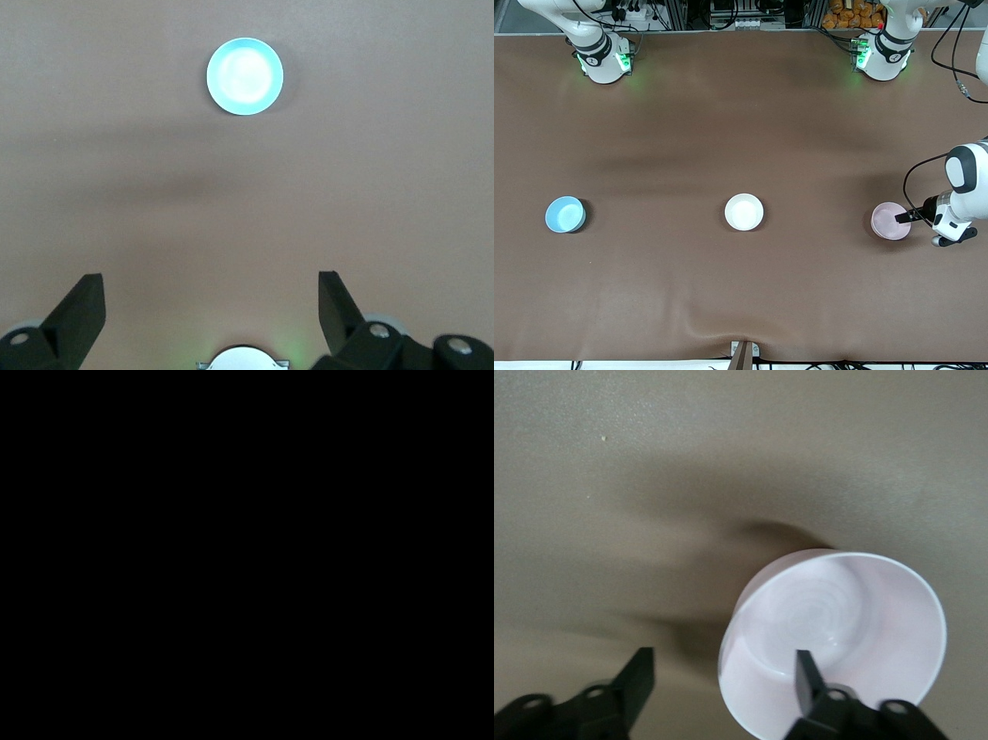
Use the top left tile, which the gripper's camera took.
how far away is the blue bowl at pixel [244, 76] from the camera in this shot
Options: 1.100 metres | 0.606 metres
0.606 metres
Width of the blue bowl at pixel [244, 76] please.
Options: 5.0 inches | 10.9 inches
5.0 inches
